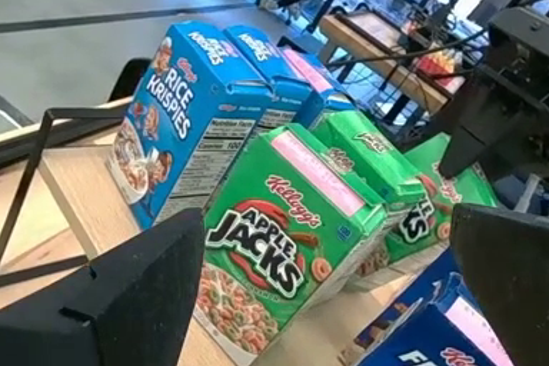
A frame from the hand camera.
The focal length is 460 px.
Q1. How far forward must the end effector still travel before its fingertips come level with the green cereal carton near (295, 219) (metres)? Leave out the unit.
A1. 0.114

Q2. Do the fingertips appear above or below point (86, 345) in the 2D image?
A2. above

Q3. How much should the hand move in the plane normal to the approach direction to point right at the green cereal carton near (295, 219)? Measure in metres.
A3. left 0.005 / down 0.060

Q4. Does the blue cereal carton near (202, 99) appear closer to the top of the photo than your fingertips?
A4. yes

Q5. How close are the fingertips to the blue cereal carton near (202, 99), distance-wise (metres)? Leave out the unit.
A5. 0.179

